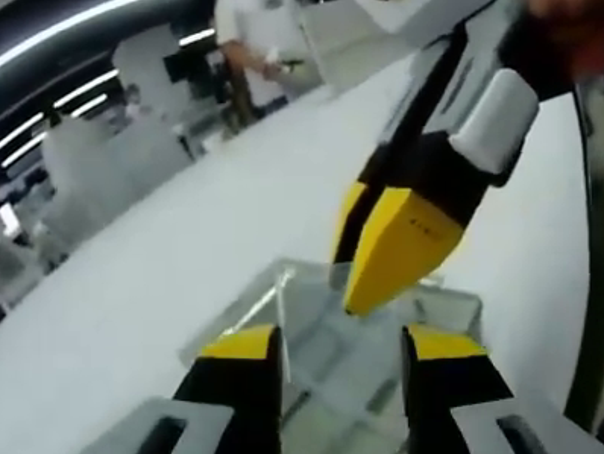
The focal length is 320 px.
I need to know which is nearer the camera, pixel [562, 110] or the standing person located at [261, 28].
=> Pixel [562, 110]
